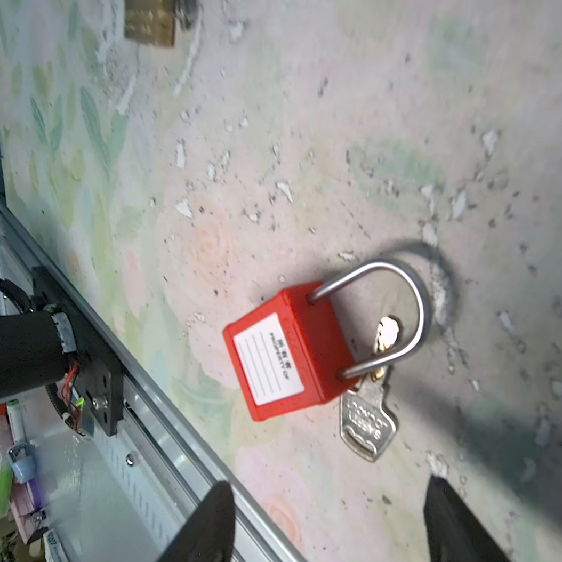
What's the fingertip-to-target distance if the target is the red padlock at column 296, row 367? 4.1 centimetres
For alignment with the key at column 367, row 420, is a left correction of the hand required? No
remaining TCP advance to the key at column 367, row 420? 3.7 centimetres
